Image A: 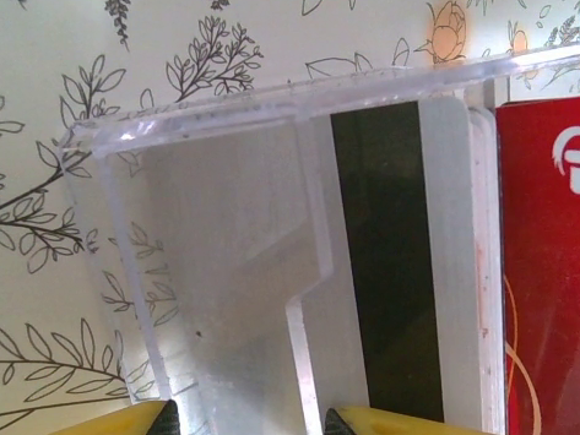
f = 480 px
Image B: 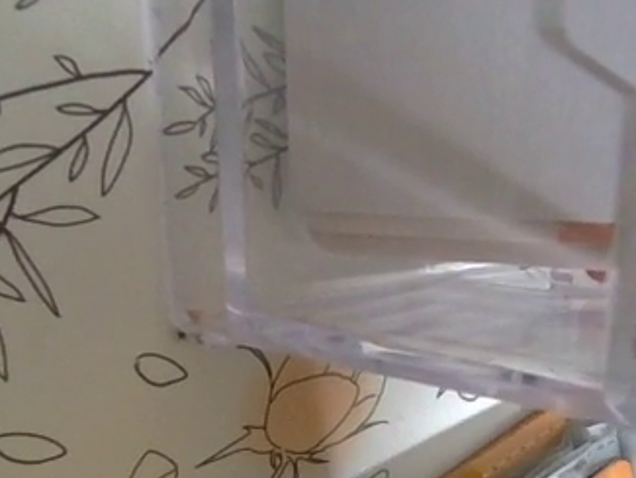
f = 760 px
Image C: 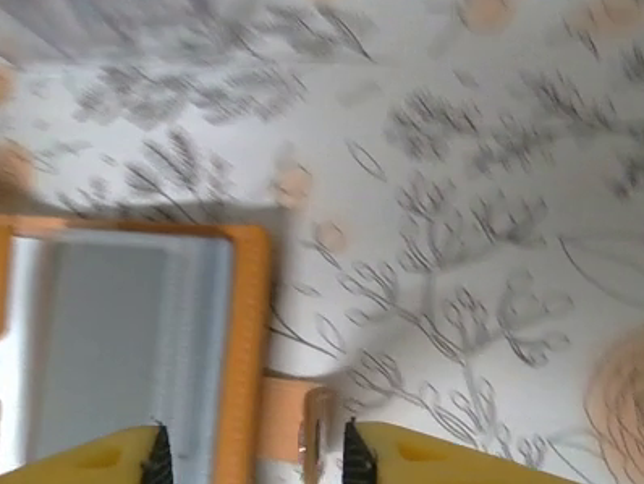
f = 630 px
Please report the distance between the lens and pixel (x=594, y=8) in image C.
Around 15.4 cm.
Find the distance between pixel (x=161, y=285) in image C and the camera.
The depth is 18.2 cm.
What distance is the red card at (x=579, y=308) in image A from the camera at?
The red card at (x=579, y=308) in image A sits about 8.5 cm away.
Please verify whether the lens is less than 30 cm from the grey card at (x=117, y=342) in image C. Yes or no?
Yes.
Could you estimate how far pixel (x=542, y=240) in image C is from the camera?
The depth is 15.5 cm.
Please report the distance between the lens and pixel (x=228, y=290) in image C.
17.3 cm or so.
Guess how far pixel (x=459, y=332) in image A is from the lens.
7.7 cm.
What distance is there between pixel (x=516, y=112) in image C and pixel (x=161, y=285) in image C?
approx 10.7 cm
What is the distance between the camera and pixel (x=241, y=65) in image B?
Looks like 8.5 cm.
